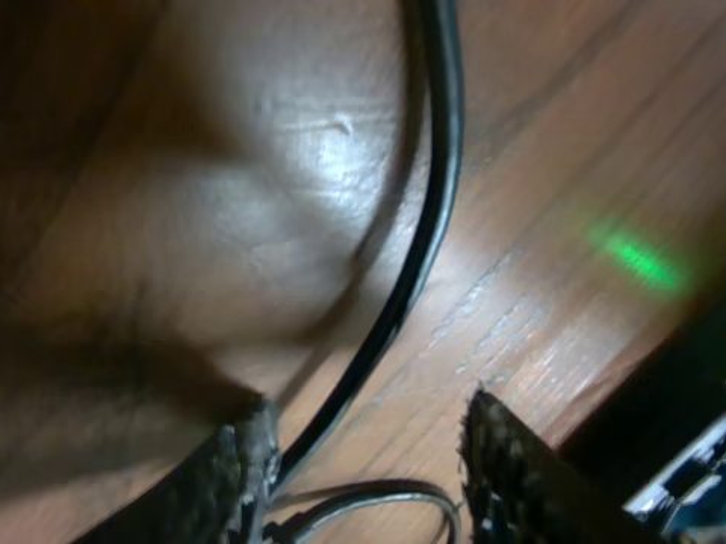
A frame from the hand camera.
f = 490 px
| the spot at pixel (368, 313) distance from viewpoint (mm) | 90 |
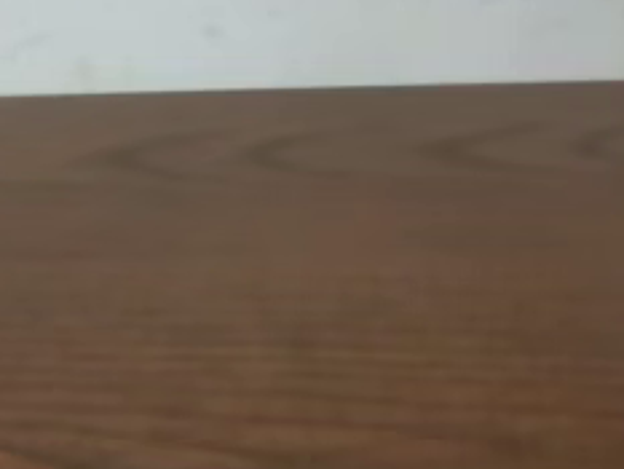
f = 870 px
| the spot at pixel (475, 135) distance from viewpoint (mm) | 566 |
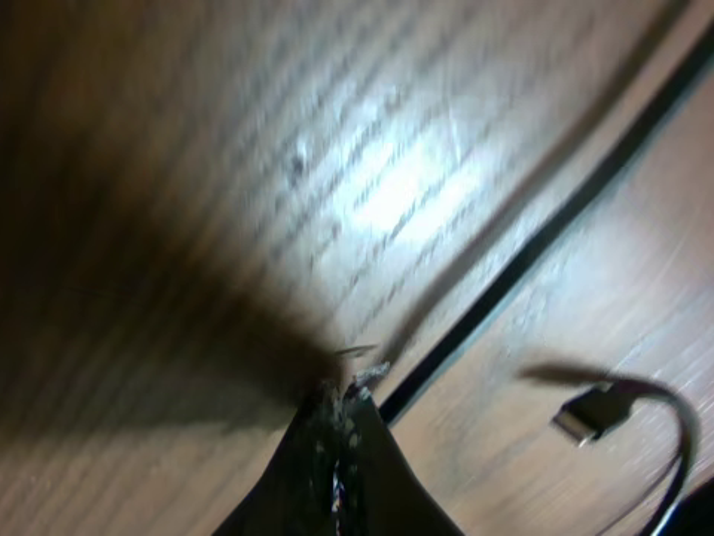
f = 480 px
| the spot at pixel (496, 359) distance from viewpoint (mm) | 113 |
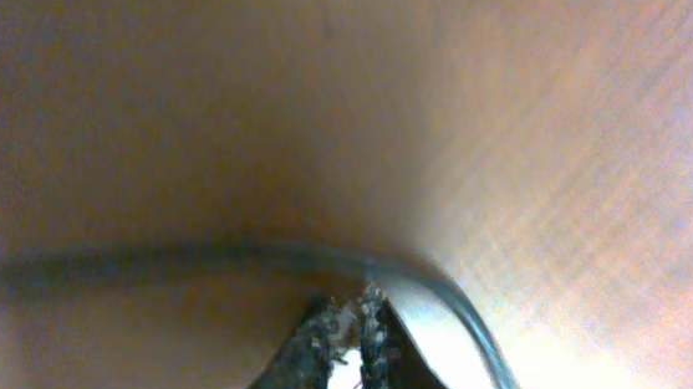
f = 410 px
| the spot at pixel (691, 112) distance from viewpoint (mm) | 107 |
